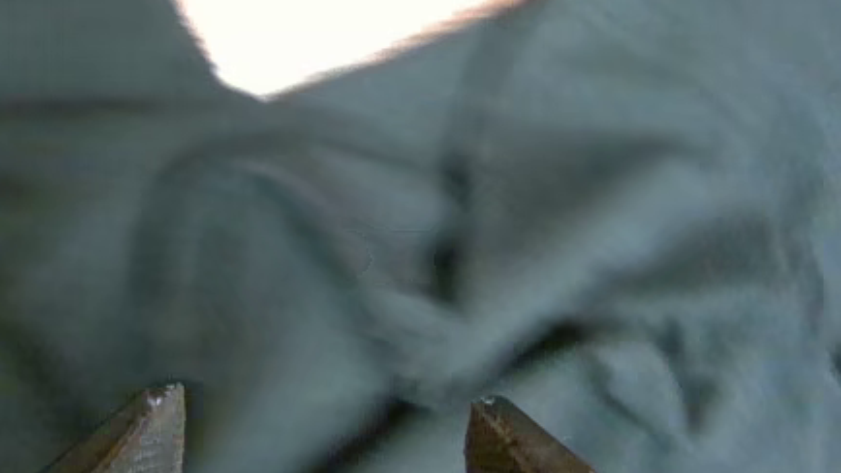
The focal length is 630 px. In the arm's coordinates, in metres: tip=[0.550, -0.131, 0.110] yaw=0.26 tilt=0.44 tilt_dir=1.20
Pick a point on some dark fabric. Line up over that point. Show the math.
Dark fabric: pixel (591, 214)
Spot straight below the gripper: (233, 261)
Error right in the picture ≈ 0.135 m
Error up in the picture ≈ 0.012 m
Picture right, in the arm's axes = (cos(yaw), sin(yaw)) = (cos(0.26), sin(0.26)) = (0.966, 0.257)
Picture up, in the arm's axes = (-sin(yaw), cos(yaw)) = (-0.257, 0.966)
Move = error right · picture right + error up · picture up = 0.135 · (0.966, 0.257) + 0.012 · (-0.257, 0.966) = (0.127, 0.046) m
Goal = tip + move = (0.550, -0.131) + (0.127, 0.046) = (0.677, -0.085) m
Length of the move = √(0.127² + 0.046²) = 0.135 m
Lined up before the move (within 0.02 m)? 0.135 ≥ 0.02, so no
